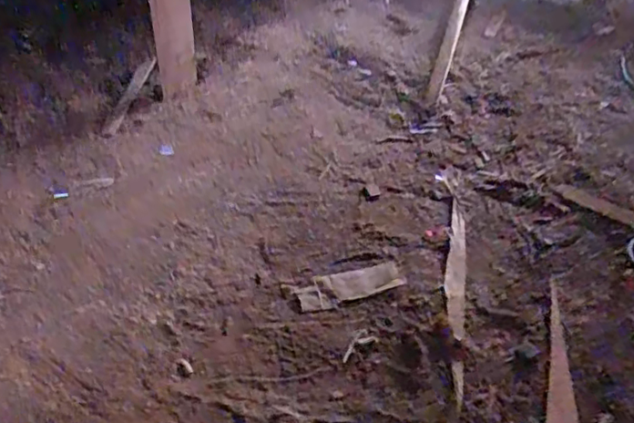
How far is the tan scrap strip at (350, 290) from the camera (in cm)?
81.8
